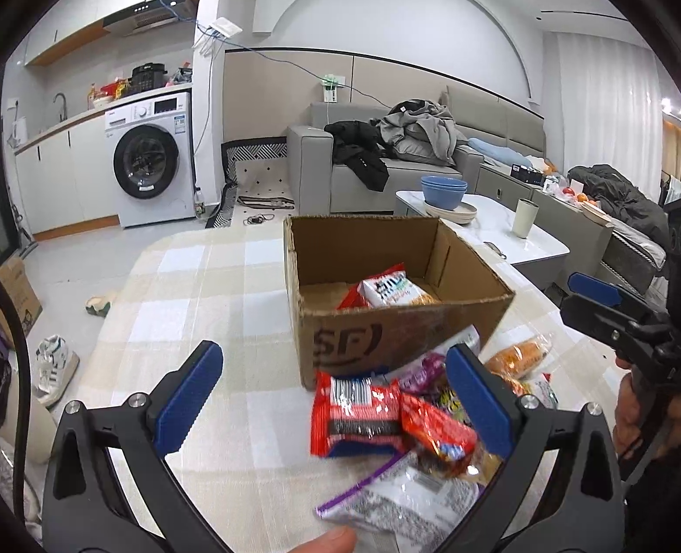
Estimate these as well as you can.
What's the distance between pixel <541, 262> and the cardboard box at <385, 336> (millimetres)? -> Roughly 1021 millimetres.
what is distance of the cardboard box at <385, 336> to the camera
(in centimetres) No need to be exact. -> Depth: 25 centimetres.
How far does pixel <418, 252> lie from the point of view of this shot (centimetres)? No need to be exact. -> 43 centimetres, roughly.
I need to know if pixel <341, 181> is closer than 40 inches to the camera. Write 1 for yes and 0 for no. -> 0
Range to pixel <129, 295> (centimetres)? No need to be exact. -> Pixel <129, 295> sits about 38 centimetres away.
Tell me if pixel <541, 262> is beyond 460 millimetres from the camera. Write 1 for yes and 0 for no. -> 1
